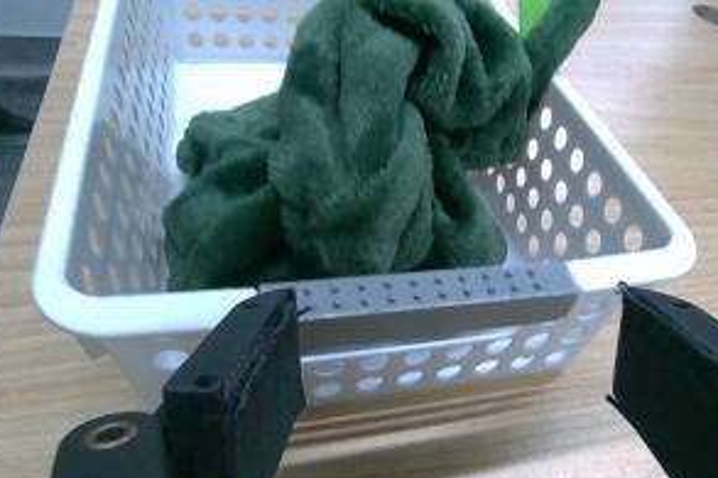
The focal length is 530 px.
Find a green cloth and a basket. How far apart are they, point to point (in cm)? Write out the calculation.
Green cloth: pixel (329, 192), depth ≈ 15.1 cm
Basket: pixel (420, 329), depth ≈ 13.3 cm
Gap across the image ≈ 4.5 cm
Depth gap = 15.1 - 13.3 = 1.8 cm
Total distance = √(gap across the image² + depth gap²) = √(4.5² + 1.8²) = 4.8 cm
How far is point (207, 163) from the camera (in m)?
0.222
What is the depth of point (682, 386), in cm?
8.1
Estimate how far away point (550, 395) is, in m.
0.202
